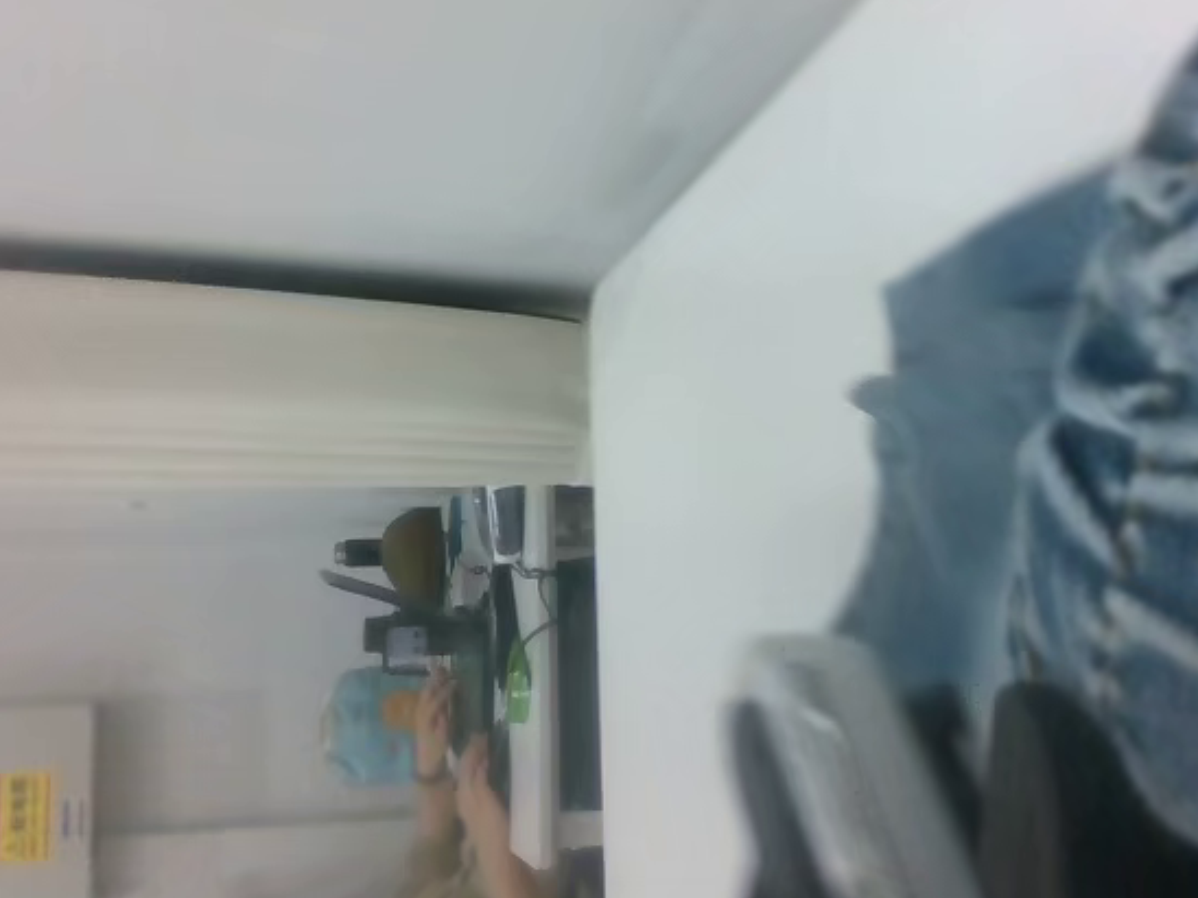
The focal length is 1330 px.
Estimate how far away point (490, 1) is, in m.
0.653
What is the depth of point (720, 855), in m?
0.717
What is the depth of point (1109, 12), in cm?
37.6
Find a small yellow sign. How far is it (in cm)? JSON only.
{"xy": [16, 833], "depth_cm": 351.0}
